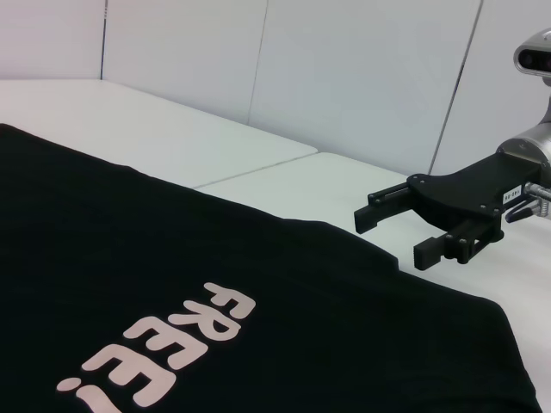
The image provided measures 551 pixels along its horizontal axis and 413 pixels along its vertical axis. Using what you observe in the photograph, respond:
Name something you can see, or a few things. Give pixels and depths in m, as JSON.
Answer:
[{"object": "shirt", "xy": [172, 249], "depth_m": 0.470}]

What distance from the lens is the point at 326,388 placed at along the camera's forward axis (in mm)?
335

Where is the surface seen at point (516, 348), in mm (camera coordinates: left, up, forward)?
(-187, -105, 401)

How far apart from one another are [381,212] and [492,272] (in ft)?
0.658

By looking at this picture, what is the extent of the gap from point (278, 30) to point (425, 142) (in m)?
0.318

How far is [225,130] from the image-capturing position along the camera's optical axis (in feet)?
3.025

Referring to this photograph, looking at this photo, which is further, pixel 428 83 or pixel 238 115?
pixel 238 115

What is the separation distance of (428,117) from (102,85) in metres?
0.650

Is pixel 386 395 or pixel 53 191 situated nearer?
pixel 386 395

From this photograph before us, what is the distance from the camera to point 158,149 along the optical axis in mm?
752

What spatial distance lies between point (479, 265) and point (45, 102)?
707 mm

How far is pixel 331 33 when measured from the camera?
2.858 feet

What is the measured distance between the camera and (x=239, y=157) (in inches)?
31.16

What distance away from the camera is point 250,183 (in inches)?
27.34

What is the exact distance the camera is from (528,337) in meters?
0.446

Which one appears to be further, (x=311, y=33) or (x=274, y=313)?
(x=311, y=33)

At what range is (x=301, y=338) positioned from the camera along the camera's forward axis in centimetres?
38.1

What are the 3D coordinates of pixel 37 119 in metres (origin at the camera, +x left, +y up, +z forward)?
(0.341, 0.133, 0.780)
